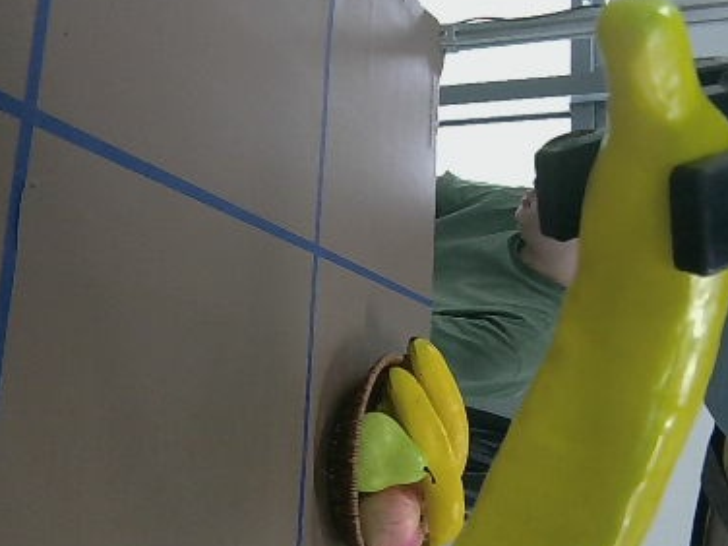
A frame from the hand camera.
the green pear @ (392, 461) span across:
6 cm
depth of the banana @ (426, 361):
97 cm
viewer distance to the green pear @ (392, 461):
86 cm
